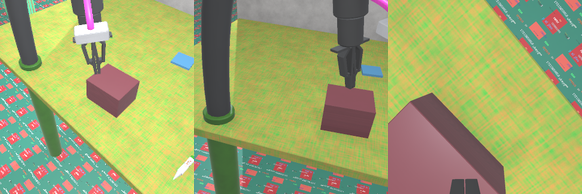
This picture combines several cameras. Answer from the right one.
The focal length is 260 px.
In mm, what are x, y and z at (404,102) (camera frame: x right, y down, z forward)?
(-107, 7, 334)

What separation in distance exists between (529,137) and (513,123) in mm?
27

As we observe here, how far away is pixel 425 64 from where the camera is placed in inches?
12.88

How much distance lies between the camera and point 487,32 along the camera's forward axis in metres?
0.320

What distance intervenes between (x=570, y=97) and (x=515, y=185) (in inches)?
32.29

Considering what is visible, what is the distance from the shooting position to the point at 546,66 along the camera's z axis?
108.2cm

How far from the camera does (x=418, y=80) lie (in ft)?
1.082

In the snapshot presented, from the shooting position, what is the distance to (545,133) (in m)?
0.331

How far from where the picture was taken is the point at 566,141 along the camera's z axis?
332mm

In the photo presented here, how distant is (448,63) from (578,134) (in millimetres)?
186

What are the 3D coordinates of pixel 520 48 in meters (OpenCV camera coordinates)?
(0.043, -0.059, 0.321)

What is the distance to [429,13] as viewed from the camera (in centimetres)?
32.0

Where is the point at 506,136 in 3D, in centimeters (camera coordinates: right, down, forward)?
(2.7, 5.0, 33.4)

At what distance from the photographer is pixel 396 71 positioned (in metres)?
0.330

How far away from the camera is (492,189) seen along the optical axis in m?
0.248
